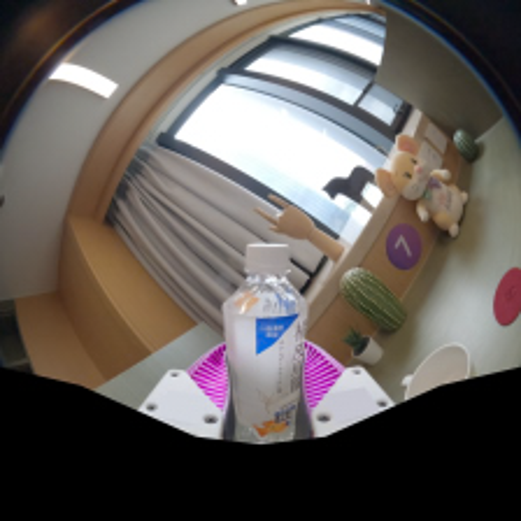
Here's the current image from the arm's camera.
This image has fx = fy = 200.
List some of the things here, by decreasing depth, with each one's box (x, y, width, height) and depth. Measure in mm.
- gray curtain: [107, 144, 214, 189], 884 mm
- wooden hand model: [256, 195, 88, 65], 583 mm
- black animal figurine: [323, 167, 51, 35], 505 mm
- purple round disc: [386, 223, 35, 47], 427 mm
- small potted plant: [344, 328, 40, 37], 384 mm
- green cactus: [340, 267, 67, 66], 381 mm

